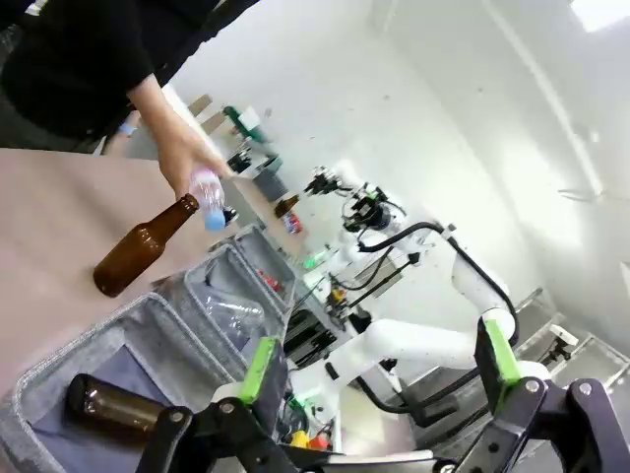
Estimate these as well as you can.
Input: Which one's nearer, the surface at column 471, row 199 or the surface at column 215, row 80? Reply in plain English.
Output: Of the surface at column 471, row 199 and the surface at column 215, row 80, the camera is closer to the surface at column 215, row 80.
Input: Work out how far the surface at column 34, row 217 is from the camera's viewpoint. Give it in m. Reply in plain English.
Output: The surface at column 34, row 217 appears at a camera distance of 0.38 metres.
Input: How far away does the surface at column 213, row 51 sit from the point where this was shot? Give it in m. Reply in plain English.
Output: The surface at column 213, row 51 lies at roughly 2.37 metres from the camera.
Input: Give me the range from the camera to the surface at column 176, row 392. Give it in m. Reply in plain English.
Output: Looking through the camera, the surface at column 176, row 392 is about 0.43 metres away.
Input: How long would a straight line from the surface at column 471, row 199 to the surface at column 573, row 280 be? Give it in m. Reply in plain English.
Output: The estimated distance from the surface at column 573, row 280 to the surface at column 471, row 199 is 1.34 metres.
